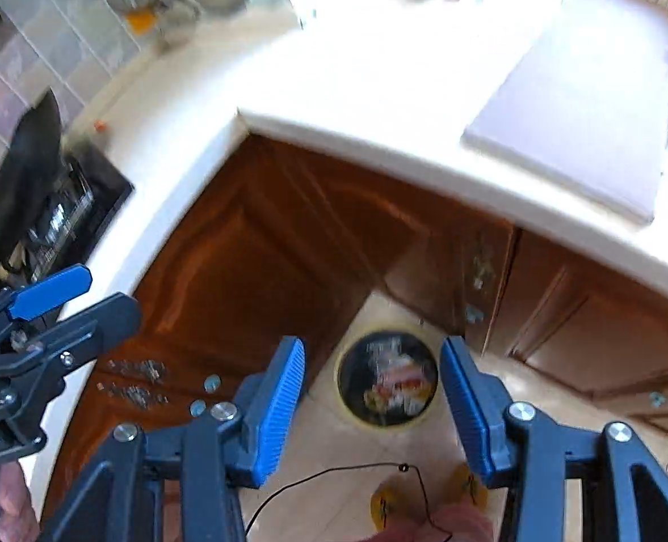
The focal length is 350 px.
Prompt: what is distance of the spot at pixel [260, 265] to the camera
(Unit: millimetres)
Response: 587 millimetres.

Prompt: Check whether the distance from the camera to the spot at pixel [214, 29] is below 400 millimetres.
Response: No.

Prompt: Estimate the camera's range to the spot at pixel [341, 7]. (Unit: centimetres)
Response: 43.5 centimetres.

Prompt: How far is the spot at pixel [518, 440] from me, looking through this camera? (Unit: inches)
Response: 2.7 inches.

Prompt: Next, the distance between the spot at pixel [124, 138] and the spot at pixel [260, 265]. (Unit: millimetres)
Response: 346 millimetres.

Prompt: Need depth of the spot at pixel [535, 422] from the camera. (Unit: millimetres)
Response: 68 millimetres.

